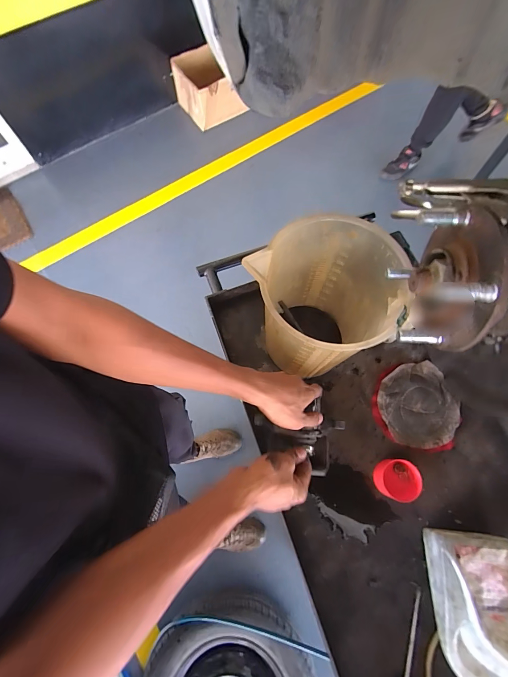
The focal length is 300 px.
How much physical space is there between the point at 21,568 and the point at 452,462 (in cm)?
66.1

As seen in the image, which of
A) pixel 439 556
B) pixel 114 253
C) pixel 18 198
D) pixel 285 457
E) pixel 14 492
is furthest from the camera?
pixel 18 198

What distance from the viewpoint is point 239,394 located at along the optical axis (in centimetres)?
39.1

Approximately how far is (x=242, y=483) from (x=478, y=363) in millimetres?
298

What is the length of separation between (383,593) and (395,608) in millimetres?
28

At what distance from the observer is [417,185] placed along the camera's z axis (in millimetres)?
375

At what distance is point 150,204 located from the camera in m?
1.842

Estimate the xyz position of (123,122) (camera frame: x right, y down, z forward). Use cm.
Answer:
(-82.1, -135.6, 191.1)

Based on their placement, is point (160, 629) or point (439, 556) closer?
point (439, 556)

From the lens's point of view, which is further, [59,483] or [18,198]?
[18,198]

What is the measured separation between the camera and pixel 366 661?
1.531 feet

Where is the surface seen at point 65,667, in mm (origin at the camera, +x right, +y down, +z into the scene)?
(-146, 256, 237)

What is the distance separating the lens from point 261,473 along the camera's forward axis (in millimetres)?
400

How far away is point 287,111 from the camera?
356 millimetres

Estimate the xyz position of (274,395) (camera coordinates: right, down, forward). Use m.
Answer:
(0.027, 0.075, 0.402)

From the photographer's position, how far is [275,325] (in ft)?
1.435

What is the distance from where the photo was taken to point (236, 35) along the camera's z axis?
27.5cm

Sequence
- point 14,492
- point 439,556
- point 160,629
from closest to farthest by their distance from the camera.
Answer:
1. point 14,492
2. point 439,556
3. point 160,629

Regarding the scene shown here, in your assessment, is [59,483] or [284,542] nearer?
[59,483]

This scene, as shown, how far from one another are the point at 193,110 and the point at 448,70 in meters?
1.995

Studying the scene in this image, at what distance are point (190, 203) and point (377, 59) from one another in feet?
5.300

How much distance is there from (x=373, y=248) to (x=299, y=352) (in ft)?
0.613

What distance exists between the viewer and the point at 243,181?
6.677 ft
